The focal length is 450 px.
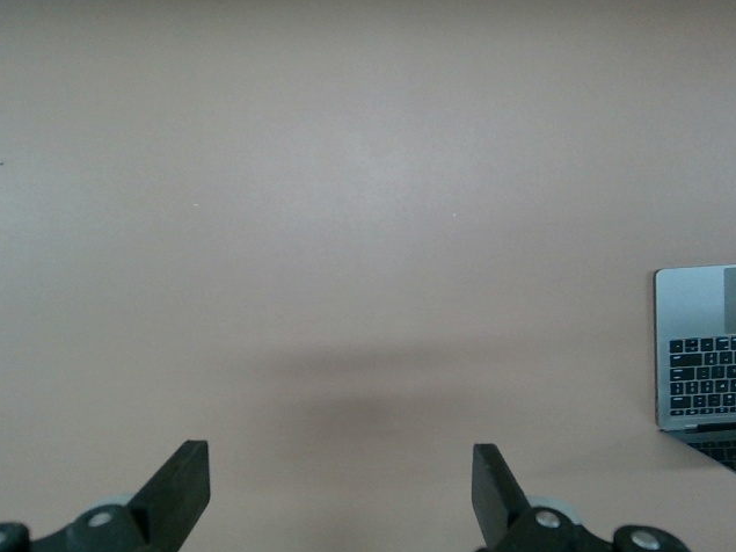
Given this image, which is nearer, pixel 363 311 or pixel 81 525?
pixel 81 525

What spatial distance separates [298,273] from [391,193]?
0.156m

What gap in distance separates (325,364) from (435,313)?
158mm

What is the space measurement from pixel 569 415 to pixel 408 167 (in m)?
0.384

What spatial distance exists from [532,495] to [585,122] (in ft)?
1.600

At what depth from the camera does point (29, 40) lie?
0.570m

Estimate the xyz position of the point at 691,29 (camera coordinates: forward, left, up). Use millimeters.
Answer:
(548, -396, 302)

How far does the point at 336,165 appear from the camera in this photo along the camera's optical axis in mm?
569

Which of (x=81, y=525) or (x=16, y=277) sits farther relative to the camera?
(x=16, y=277)

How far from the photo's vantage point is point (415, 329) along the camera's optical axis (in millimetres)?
579

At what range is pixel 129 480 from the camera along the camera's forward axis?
23.71 inches

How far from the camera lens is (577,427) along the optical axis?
0.580m

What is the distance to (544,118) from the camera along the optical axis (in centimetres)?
55.9

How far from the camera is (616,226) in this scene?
56.5cm

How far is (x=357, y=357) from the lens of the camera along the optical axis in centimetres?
58.3

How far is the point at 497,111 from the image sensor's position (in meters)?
0.560

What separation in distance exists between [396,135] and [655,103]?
324 mm

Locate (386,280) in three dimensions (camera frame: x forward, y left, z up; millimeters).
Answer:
(576, -24, -5)

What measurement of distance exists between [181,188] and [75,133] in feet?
0.500

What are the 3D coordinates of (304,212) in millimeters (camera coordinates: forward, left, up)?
(574, 81, 80)

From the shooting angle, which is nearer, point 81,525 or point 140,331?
point 81,525
